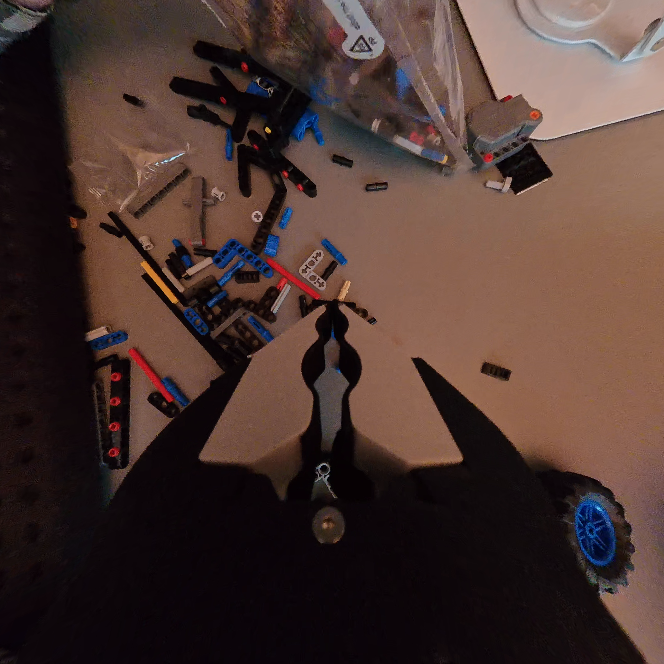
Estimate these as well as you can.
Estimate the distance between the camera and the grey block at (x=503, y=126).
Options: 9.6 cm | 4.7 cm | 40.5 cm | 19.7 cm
19.7 cm
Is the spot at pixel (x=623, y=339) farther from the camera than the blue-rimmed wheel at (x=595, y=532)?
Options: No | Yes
Yes
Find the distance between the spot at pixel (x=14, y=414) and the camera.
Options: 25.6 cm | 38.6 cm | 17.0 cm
17.0 cm
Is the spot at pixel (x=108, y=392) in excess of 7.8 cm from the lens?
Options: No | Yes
Yes
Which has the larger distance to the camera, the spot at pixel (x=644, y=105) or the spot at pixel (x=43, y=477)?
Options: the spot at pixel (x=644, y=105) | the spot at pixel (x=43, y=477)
the spot at pixel (x=644, y=105)
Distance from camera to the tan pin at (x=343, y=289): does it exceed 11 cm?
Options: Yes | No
Yes
